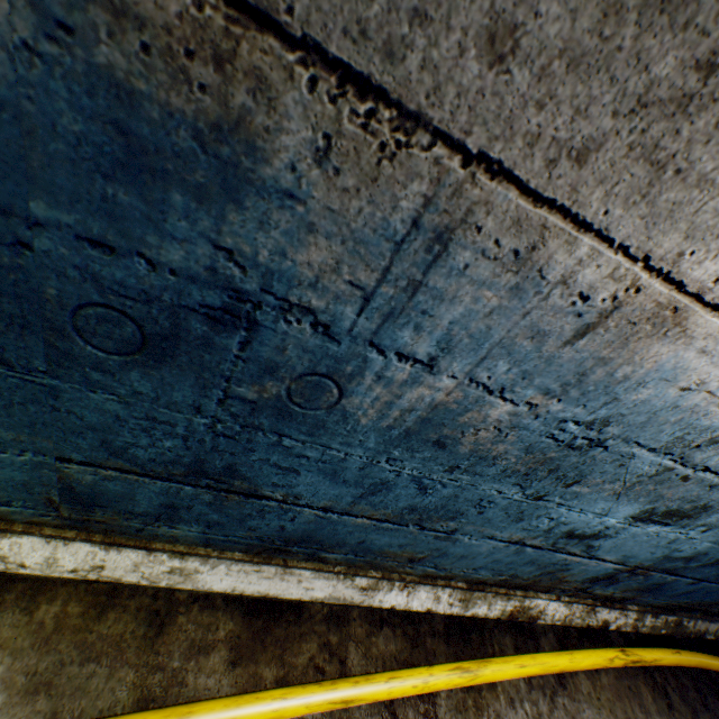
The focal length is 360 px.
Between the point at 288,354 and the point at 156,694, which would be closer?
the point at 288,354

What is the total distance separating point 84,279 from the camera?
0.55 m

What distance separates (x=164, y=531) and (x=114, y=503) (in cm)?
22

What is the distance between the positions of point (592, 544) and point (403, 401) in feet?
3.91

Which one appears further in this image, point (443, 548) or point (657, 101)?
point (443, 548)

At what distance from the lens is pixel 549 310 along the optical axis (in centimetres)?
62

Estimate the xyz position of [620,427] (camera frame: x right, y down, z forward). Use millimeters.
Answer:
(627, 163, 863)

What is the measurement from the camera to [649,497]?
44.3 inches

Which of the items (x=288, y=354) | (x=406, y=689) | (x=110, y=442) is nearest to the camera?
(x=288, y=354)

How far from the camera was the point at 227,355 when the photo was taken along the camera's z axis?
0.66 metres

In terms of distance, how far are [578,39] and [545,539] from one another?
4.82 ft

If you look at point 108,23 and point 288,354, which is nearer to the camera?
point 108,23

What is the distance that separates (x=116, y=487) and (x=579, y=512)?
141 centimetres

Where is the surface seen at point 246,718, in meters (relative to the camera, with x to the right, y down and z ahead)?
(-0.35, 1.12, 1.12)

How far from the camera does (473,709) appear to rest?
1488 millimetres

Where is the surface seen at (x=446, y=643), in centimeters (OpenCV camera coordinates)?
(39, 128, 162)

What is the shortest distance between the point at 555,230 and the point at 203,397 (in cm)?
69

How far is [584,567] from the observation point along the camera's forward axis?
1584 millimetres

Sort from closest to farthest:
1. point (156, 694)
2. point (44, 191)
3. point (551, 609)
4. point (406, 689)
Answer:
1. point (44, 191)
2. point (156, 694)
3. point (406, 689)
4. point (551, 609)

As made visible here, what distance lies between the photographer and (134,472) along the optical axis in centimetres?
93

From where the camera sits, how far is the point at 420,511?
1142 millimetres

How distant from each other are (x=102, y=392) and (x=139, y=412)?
0.08 meters

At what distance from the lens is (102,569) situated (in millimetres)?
1196
